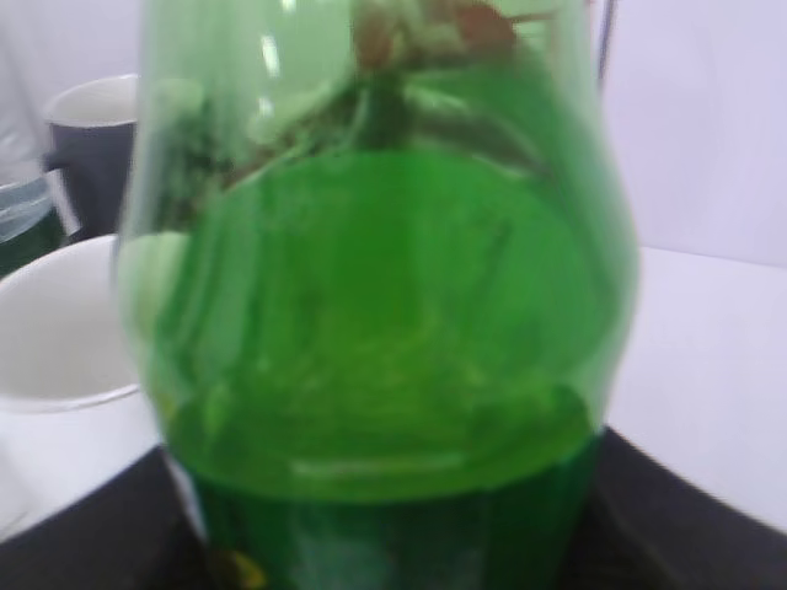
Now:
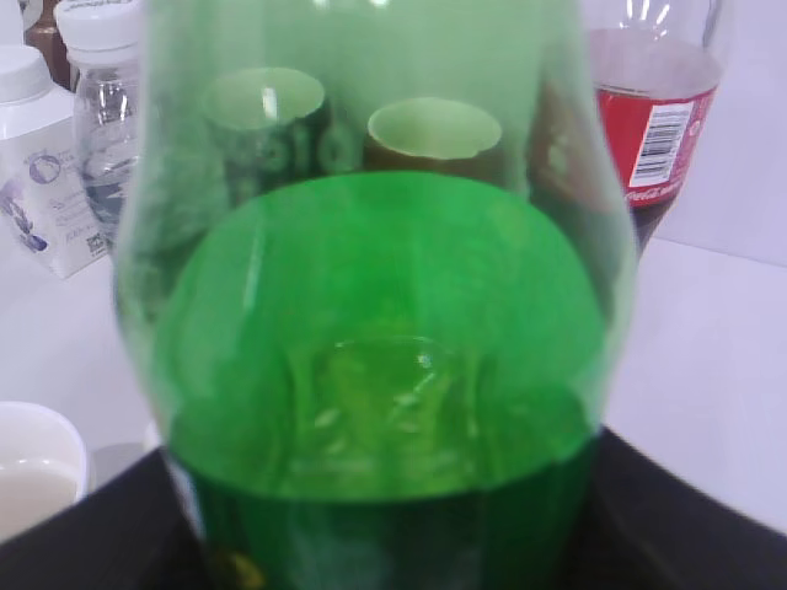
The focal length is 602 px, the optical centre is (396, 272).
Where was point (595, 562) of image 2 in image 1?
on the gripper
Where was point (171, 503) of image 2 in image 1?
on the gripper
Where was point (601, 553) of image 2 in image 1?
on the gripper
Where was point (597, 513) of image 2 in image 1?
on the gripper
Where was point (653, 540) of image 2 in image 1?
on the gripper
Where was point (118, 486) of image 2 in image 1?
on the gripper
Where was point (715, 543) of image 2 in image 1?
on the gripper
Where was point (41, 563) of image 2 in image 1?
on the gripper
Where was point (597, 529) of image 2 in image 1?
on the gripper
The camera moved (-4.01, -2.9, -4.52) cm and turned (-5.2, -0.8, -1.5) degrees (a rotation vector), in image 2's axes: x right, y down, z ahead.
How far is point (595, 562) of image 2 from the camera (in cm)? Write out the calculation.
Match in image 1: it moves with the camera, so can't triangulate
Depth by eye ≈ 6.8 cm
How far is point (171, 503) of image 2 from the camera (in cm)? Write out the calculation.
Match in image 1: it moves with the camera, so can't triangulate
Depth by eye ≈ 7.1 cm
